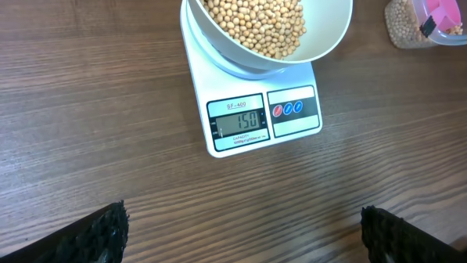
[request] Hey, is the scale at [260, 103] within 12 cm of your fingertips right now? True or false?
[reply] false
[request] The white bowl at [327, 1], left of the hand or right of it?
[reply] Pretty sure it's right.
[request] How far in front of the tool tip does the white bowl sit along the approach axis, ignoring sideways offset?
[reply] Roughly 23.8 cm ahead of the tips.
[request] Which one, up or down in the camera frame, makes the tool point straight at the white bowl?
[reply] The answer is up.
